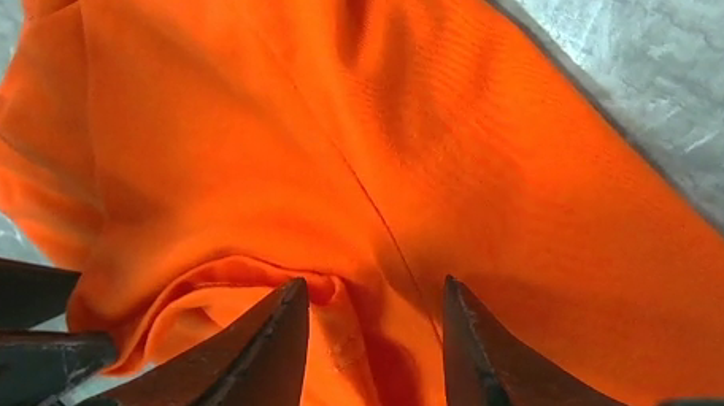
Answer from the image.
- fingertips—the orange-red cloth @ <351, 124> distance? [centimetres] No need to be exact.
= 4
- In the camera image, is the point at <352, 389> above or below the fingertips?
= below
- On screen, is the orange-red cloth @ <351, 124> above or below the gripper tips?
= above
